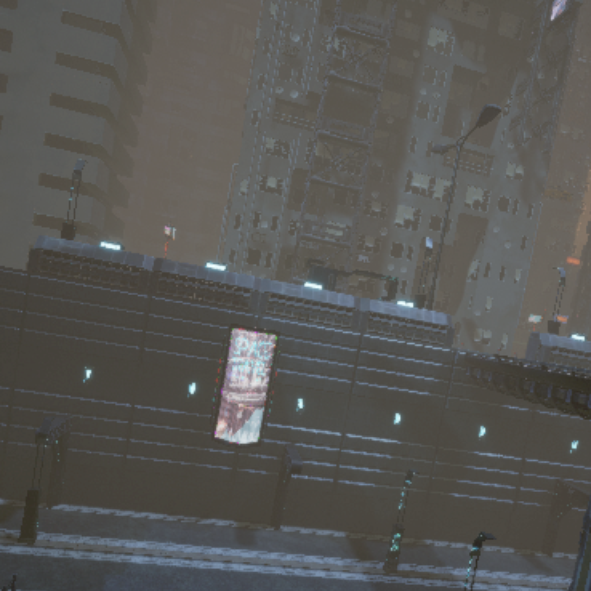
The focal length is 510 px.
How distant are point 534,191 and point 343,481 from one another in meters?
32.7

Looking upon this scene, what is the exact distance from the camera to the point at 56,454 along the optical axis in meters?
26.4

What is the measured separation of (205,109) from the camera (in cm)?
7608

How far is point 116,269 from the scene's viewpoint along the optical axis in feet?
93.9

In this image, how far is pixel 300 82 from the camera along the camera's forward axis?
4451cm

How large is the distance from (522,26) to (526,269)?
21.1 m

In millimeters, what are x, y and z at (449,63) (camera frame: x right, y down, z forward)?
(13369, -19547, 45994)

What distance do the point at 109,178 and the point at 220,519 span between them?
30517 millimetres

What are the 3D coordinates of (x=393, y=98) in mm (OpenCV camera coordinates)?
(8465, -16334, 45380)

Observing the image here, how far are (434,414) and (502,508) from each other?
25.6 feet

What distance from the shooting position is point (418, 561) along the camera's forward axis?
26.6 m

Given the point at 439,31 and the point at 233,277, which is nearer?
the point at 233,277

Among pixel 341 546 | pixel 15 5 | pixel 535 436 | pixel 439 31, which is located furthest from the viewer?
pixel 439 31

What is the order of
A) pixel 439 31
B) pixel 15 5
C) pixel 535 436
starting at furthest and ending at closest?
pixel 439 31 → pixel 15 5 → pixel 535 436

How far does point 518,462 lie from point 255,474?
16.6 m

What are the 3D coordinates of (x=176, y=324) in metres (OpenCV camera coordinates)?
(-6.36, 1.73, 28.50)

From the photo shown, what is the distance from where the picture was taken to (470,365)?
30462 millimetres

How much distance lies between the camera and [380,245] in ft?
147

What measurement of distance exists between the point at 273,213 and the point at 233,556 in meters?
27.6

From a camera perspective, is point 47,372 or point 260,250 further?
point 260,250

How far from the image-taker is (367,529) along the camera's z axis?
29566 millimetres

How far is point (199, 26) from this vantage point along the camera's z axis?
75600mm
